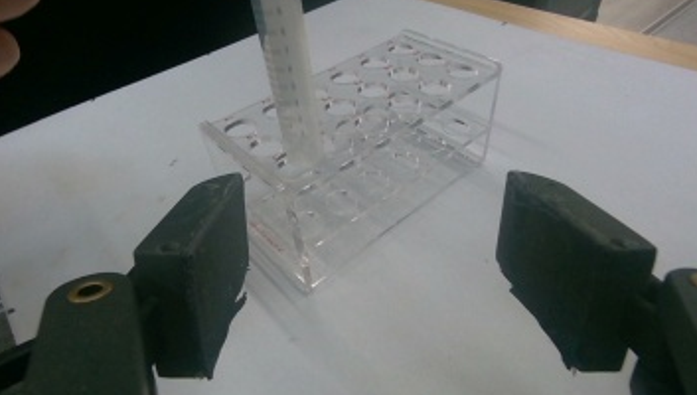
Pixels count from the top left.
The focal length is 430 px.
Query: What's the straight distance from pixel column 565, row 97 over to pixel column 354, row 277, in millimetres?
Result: Just about 242 mm.
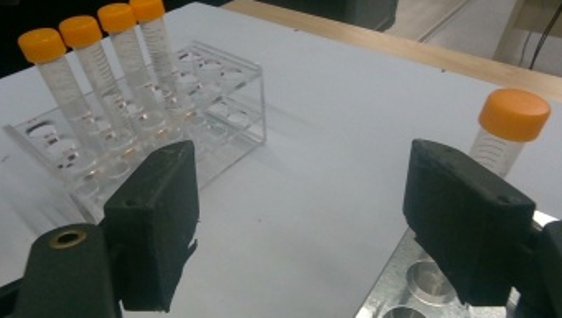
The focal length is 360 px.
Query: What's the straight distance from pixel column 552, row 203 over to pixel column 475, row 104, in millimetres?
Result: Just about 129 mm.
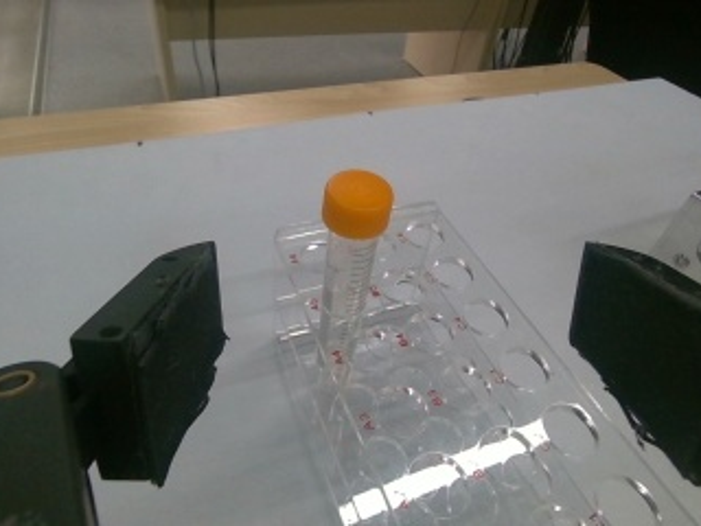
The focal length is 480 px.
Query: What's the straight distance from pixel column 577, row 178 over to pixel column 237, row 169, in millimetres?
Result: Just about 273 mm.
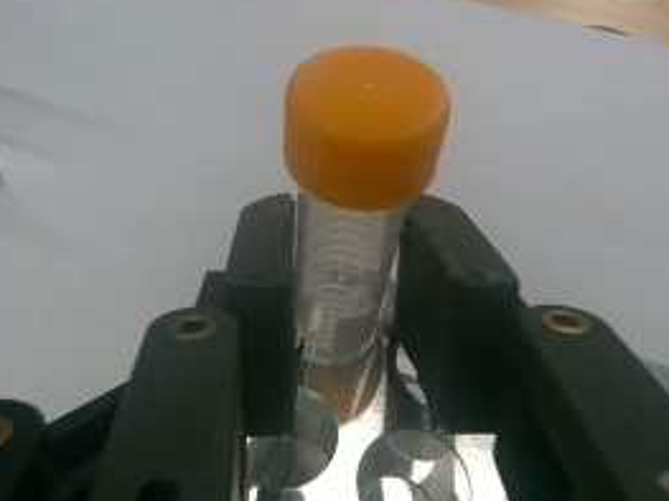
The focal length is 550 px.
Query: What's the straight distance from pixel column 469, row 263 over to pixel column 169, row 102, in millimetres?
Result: Just about 216 mm.
